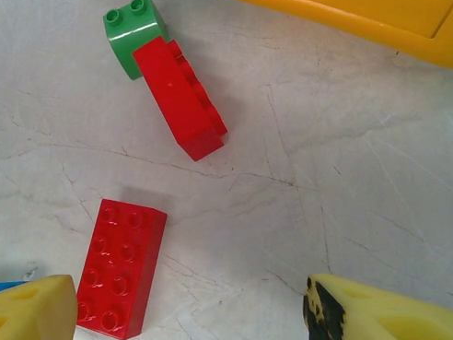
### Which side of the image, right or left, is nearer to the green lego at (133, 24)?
left

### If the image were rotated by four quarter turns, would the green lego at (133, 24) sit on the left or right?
left

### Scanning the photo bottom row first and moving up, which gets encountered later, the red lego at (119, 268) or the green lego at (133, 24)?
the green lego

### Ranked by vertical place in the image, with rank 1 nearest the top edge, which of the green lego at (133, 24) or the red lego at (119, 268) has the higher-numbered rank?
the red lego

